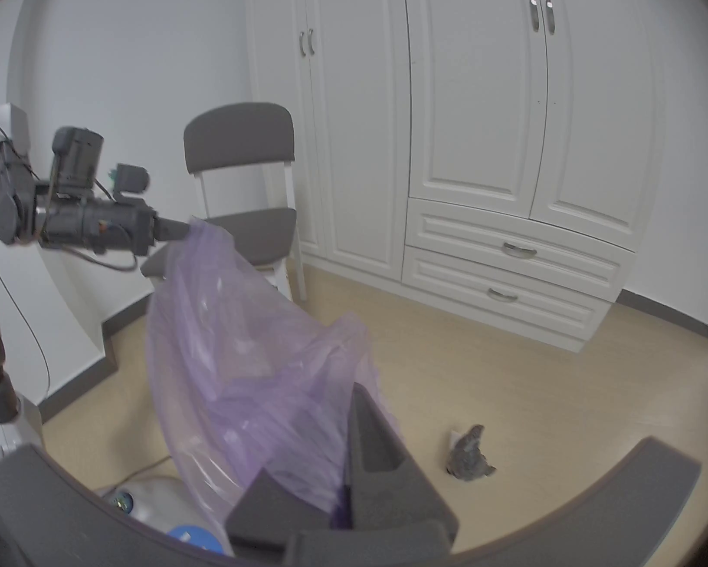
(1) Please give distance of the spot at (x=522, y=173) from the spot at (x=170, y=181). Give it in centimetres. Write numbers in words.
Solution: one hundred forty-two centimetres
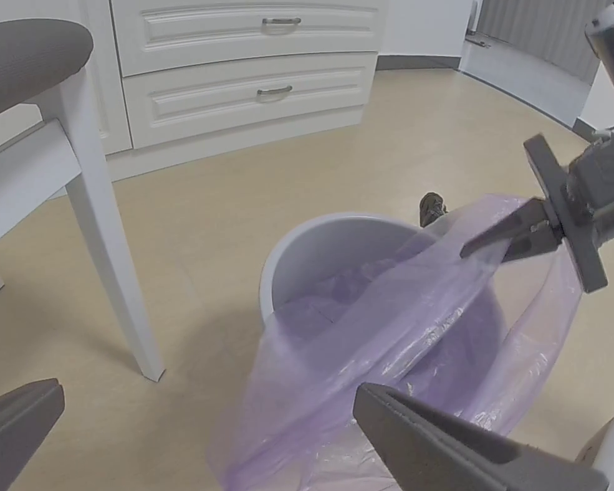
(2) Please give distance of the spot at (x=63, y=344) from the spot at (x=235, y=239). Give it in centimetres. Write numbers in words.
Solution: thirty-seven centimetres
